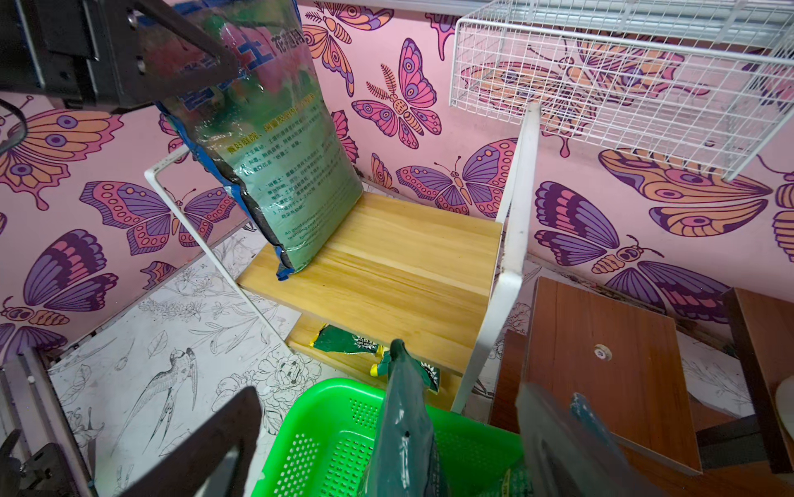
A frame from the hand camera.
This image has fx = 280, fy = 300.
> Can you confirm the jaws are lined up with the dark green bag near <403, 430> to within 40mm? Answer yes or no.
No
> How should I move, left or right, to get my gripper in line with the fertilizer bag near <279, 172>?
Left
> Still short of the dark green bag near <403, 430> after the jaws advance 10mm straight ahead? Answer yes or no.
Yes
> How far does the hand need to go straight ahead to be even with the fertilizer bag near <279, 172>?
Approximately 209mm
